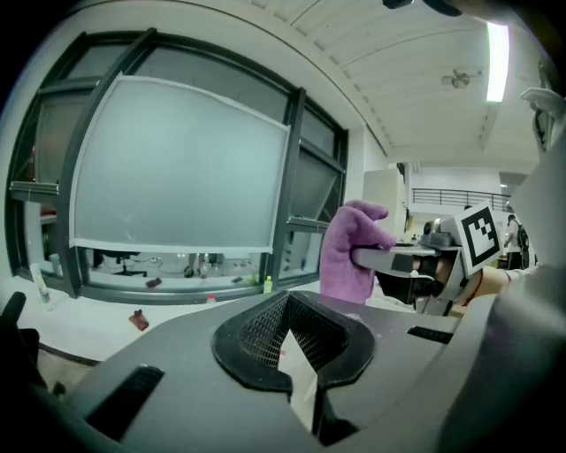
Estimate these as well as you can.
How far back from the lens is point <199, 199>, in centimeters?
83.1 centimeters
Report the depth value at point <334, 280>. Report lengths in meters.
0.159 meters
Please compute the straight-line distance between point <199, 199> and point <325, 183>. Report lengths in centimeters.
141.8 centimeters
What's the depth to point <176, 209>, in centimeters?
74.5 centimeters
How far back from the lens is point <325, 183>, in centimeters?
163.9 centimeters
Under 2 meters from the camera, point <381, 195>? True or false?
true
